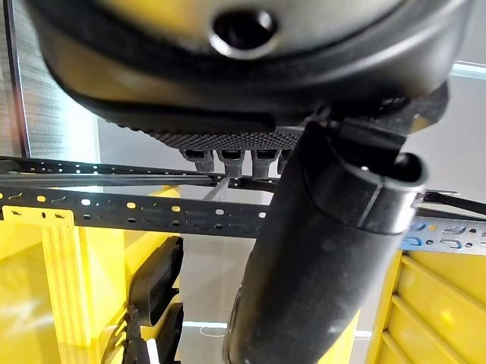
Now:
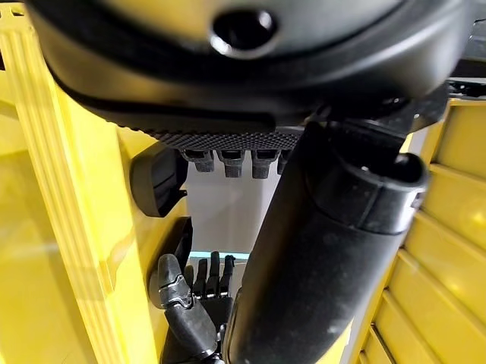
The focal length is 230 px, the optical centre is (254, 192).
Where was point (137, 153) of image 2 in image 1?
[138, 269]
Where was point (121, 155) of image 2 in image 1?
[125, 279]
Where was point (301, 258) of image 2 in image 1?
on the gripper
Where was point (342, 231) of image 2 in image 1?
on the gripper
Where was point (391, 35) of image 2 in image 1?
on the gripper
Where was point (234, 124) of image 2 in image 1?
on the gripper
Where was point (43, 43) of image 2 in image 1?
on the gripper
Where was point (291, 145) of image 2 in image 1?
on the gripper
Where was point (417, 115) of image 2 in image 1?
on the gripper
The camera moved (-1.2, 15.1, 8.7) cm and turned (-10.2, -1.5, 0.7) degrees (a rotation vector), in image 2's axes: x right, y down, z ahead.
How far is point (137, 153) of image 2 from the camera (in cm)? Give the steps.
Same point in image 1: (138, 269)
Lens distortion: small
With the camera's turn undone = (138, 269) rotated by (10.2, 1.5, -0.7) degrees = (151, 226)
Disparity in y = 226 - 153 = 73 px
Pixels from centre = 226 - 192 = 34 px
Depth = (focal length * move down - pixels from centre * move ahead) / disparity = (230 * 15.1 - 34 * 8.7) / 73 = (3473 - 295.8) / 73 = 3177.2 / 73 = 43.5 cm
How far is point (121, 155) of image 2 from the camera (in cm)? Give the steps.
Same point in image 1: (125, 279)
Lens distortion: small
With the camera's turn undone = (125, 279) rotated by (10.2, 1.5, -0.7) degrees = (140, 235)
Disparity in y = 235 - 155 = 80 px
Pixels from centre = 235 - 192 = 43 px
Depth = (focal length * move down - pixels from centre * move ahead) / disparity = (230 * 15.1 - 43 * 8.7) / 80 = (3473 - 374.1) / 80 = 3098.9 / 80 = 38.7 cm
